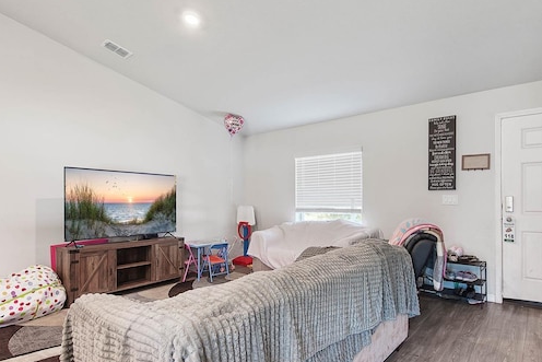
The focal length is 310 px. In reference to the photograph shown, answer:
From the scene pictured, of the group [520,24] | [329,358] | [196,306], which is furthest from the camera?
[520,24]

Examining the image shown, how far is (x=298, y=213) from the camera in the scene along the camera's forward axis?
5074 mm

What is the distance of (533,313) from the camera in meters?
3.01

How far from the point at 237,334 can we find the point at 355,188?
3800 millimetres

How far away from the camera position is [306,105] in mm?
4326

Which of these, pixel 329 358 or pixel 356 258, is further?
pixel 356 258

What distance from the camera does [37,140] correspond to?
138 inches

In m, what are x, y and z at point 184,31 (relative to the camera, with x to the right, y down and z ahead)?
(-0.86, -1.47, 3.12)

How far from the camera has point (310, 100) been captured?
4.15 metres

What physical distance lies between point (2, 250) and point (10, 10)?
2.50 metres

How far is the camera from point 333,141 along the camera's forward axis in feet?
15.5

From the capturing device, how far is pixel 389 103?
4037 mm

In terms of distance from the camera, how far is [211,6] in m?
2.74

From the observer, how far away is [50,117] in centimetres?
360

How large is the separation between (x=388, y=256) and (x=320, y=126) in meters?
3.12

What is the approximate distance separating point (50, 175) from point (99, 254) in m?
1.09

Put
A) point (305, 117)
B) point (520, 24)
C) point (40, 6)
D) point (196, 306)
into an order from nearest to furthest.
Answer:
point (196, 306) → point (520, 24) → point (40, 6) → point (305, 117)

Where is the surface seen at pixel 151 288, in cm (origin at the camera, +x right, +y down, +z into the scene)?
(-158, 142, 394)

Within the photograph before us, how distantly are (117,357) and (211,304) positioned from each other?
35cm

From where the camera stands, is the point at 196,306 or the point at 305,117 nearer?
the point at 196,306

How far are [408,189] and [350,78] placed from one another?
1623mm

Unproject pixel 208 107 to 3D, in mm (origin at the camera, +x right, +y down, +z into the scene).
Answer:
(-975, -1126, 4828)

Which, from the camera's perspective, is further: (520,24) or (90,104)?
(90,104)
